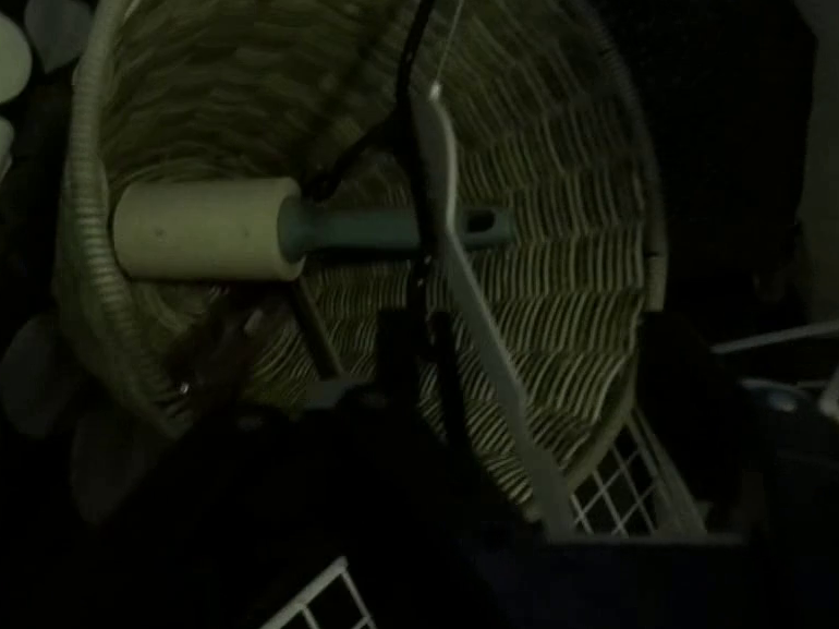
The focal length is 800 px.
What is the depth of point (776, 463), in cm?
10.2
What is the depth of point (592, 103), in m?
0.41
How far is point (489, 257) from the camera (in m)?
0.46
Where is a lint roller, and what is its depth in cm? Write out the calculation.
Position in the image: (238, 228)
Opposite edges: (265, 179), (265, 279)
Size in the image = 279 − 179 = 100 px
Actual size ≈ 5.9 cm
Distance = focal length × actual size / size in the image = 800 × 5.9 / 100 = 47.2 cm
